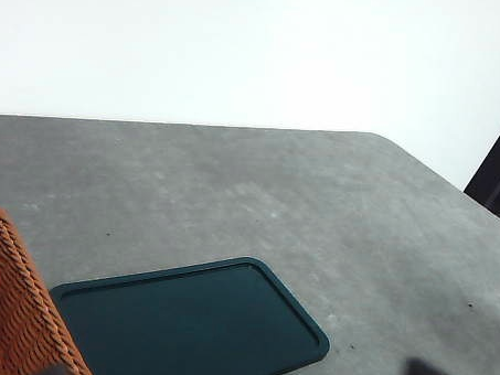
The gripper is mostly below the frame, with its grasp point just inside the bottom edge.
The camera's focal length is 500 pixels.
Find: distance between gripper tips and the basket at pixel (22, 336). (Unit: inches) Answer: 12.6 inches
